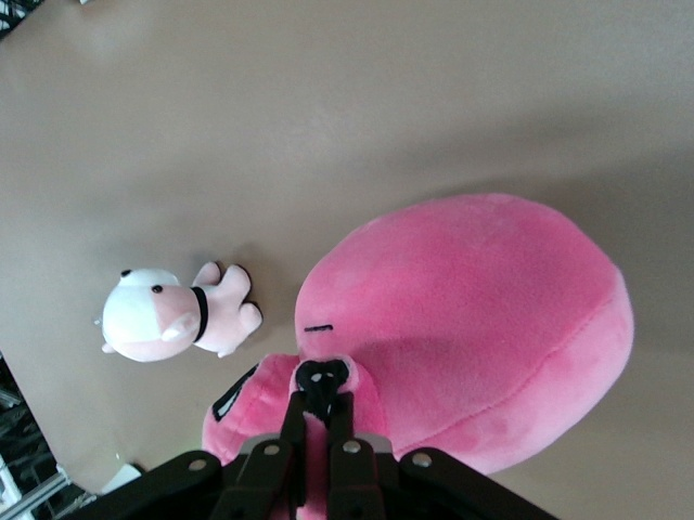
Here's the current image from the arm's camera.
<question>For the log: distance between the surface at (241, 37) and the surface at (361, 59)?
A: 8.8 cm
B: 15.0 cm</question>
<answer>B</answer>
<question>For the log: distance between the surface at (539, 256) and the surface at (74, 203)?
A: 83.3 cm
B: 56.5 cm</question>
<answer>A</answer>
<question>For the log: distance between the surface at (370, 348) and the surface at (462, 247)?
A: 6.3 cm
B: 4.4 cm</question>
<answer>A</answer>
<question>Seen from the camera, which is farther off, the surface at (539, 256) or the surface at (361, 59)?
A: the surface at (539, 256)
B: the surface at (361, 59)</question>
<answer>B</answer>
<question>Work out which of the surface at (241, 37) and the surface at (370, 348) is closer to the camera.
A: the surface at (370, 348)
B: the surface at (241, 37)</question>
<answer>A</answer>
